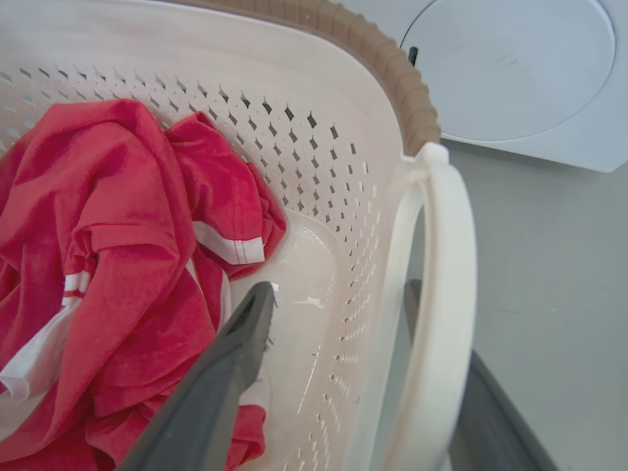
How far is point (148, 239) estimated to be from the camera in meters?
0.17

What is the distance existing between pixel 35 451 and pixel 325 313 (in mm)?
168

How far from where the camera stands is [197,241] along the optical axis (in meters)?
0.21

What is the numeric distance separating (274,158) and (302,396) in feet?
0.51

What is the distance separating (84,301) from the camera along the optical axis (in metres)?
0.16

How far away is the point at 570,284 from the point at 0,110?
387 millimetres

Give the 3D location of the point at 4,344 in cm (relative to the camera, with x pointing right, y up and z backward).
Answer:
(-16.1, -5.6, -16.6)

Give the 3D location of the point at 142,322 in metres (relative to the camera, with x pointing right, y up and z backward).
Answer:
(-0.091, -0.047, -0.173)

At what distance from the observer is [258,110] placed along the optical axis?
171 mm

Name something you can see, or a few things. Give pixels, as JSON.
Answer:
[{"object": "white appliance", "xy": [503, 65]}, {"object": "basket", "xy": [398, 72]}]

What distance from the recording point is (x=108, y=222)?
0.17 m

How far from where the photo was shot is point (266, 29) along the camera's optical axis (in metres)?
0.13

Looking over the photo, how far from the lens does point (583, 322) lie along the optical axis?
0.21 metres

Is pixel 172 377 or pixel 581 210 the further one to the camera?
pixel 581 210

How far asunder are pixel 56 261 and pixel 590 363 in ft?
1.10

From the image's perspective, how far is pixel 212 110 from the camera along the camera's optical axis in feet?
0.61

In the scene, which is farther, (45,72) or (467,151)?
(467,151)
